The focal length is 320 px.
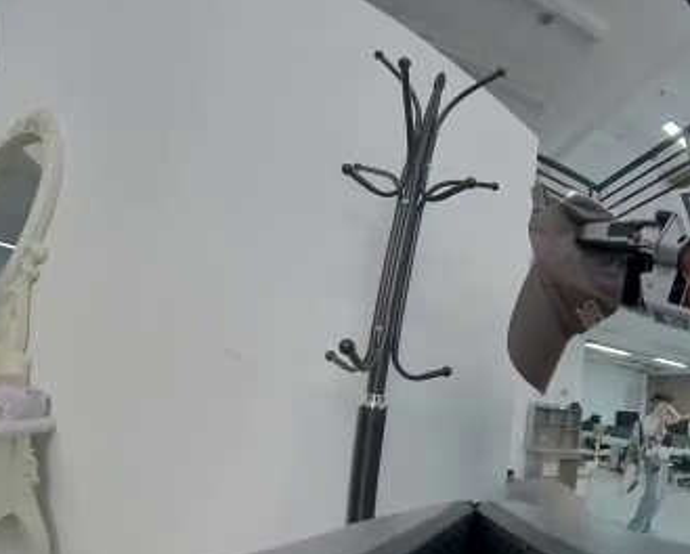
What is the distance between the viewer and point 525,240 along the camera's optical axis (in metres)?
0.91

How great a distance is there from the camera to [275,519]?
0.67m

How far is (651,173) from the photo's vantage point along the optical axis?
230.1 cm

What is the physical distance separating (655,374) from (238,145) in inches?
281.35

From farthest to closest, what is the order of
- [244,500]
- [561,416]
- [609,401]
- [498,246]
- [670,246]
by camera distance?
[609,401]
[561,416]
[498,246]
[244,500]
[670,246]

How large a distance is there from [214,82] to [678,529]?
488.7 centimetres

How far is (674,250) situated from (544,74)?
556.0 cm

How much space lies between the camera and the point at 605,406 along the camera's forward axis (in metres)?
3.99

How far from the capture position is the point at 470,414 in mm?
731

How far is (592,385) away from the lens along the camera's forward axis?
4127 millimetres

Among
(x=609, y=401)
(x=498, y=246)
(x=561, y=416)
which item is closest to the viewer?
(x=498, y=246)

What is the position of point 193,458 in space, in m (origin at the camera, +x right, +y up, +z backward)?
(-0.393, -0.411, -0.714)

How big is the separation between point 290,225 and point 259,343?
1.040ft

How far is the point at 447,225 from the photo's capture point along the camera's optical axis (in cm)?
90.5

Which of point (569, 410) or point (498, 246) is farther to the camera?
point (569, 410)

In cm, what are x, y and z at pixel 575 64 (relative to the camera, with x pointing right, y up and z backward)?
(301.2, 337.6, -351.9)

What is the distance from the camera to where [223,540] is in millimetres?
651

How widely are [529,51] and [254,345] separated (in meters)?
5.46

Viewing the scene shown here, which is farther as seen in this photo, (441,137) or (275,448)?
(441,137)

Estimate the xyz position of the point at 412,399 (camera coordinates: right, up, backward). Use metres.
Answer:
(0.155, -0.305, -0.741)

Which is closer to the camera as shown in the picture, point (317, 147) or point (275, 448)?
point (275, 448)

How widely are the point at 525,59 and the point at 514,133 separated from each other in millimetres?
4493

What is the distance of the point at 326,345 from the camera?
31.87 inches
